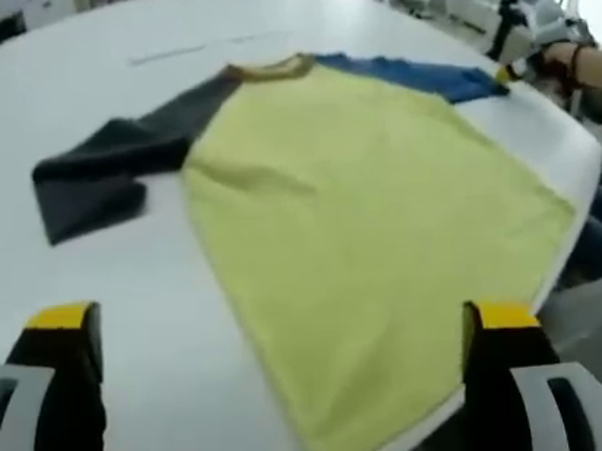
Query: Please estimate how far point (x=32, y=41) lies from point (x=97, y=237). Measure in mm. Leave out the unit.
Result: 796
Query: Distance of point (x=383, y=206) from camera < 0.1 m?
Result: no
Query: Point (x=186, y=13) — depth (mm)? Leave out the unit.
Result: 560
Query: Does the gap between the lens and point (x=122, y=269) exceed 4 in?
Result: yes
